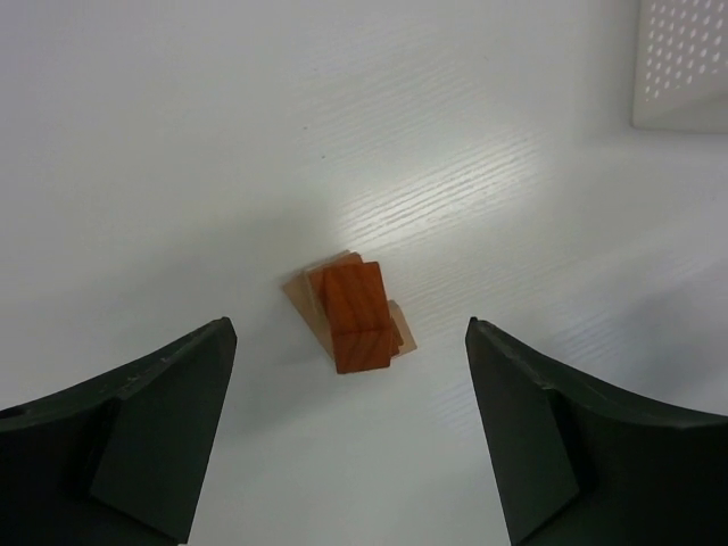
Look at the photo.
Exercise: find the lateral displacement from the fingertips to the white perforated tray seen at 680,76. Round it. Tell me briefly.
Probably 0.21 meters to the right.

